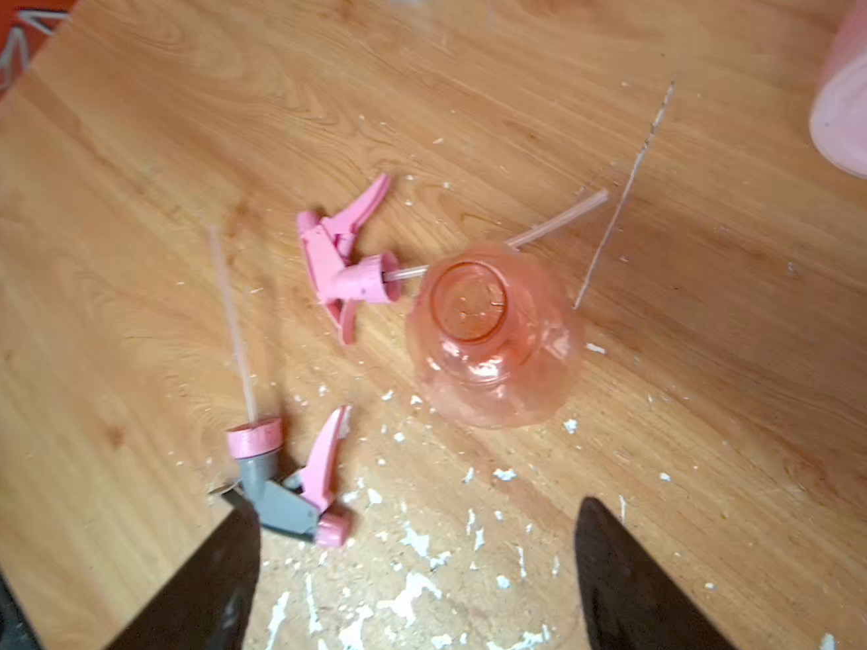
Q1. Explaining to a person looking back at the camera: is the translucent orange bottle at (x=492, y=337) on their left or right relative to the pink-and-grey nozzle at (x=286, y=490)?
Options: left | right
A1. left

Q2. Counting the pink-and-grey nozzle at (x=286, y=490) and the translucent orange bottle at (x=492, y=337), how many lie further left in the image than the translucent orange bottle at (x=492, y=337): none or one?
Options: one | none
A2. one

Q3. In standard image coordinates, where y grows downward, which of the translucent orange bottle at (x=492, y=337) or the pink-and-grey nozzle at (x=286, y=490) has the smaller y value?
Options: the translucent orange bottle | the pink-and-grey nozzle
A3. the translucent orange bottle

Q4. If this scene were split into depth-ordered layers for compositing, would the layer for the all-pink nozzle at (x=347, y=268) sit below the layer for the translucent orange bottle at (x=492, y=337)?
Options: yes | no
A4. yes

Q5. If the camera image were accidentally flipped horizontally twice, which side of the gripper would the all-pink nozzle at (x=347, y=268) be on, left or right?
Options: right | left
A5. left

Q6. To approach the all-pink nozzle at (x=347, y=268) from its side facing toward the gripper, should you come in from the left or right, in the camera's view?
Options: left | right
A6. right

